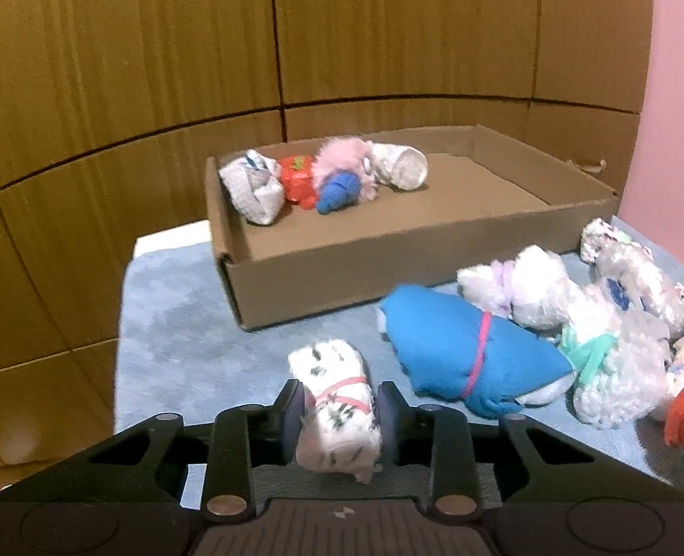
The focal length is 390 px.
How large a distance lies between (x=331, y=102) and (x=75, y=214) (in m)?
0.296

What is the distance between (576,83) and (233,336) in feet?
1.861

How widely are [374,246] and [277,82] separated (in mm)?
232

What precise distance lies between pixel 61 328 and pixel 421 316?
0.452 metres

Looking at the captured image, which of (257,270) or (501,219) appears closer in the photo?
(257,270)

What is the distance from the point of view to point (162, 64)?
0.299 metres

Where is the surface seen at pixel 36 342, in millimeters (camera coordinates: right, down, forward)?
(-402, 77, 396)

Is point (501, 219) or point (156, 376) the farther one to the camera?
point (501, 219)

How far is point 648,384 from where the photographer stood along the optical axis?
0.138 meters

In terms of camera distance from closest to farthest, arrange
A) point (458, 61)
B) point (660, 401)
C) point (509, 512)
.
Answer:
point (509, 512), point (660, 401), point (458, 61)

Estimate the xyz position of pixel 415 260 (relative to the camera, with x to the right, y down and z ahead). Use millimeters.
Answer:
(44, -11, 234)

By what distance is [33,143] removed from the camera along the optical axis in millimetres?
283

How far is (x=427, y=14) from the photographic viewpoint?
0.347m

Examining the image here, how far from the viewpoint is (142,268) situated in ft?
0.954

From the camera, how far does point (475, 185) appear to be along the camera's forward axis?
38.7 centimetres

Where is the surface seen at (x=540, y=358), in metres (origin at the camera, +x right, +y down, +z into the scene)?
(0.091, 0.036, 0.161)

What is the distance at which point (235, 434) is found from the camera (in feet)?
0.281

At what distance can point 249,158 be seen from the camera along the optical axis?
1.087ft

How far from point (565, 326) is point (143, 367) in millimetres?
240

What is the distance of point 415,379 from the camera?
17.7 centimetres

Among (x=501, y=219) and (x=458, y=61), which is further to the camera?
(x=458, y=61)

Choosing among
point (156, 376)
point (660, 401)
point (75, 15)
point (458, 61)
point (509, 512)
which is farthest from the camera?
point (458, 61)

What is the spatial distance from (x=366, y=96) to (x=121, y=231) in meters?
0.297
